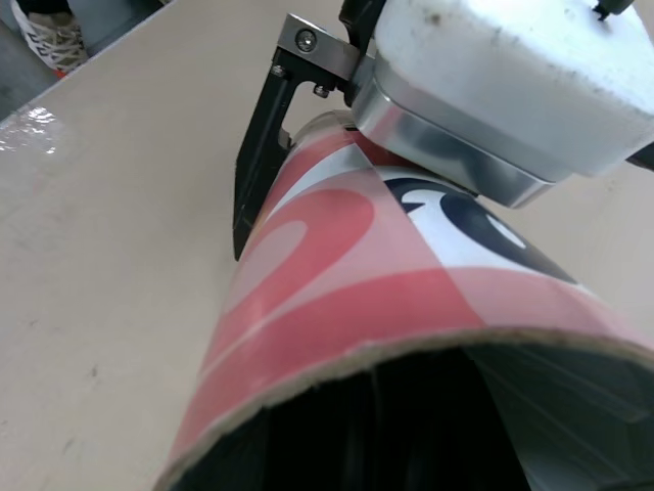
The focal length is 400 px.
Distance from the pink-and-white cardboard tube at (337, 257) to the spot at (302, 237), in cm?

The distance is about 1.3 cm.

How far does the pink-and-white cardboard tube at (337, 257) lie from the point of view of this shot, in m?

It's 0.060 m away.

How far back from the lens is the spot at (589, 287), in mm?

296 mm.

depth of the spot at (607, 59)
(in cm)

The depth is 6.4 cm.

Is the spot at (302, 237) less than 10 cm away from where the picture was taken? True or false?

true

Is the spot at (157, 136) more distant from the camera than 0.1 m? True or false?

true

